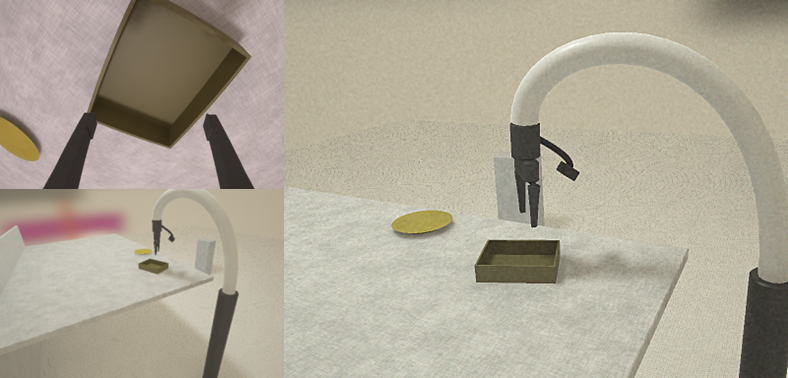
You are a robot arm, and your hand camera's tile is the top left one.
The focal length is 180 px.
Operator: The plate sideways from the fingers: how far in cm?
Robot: For the plate: 35.4 cm left.
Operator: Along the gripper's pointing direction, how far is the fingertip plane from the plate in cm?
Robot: I'd say 12.3 cm.
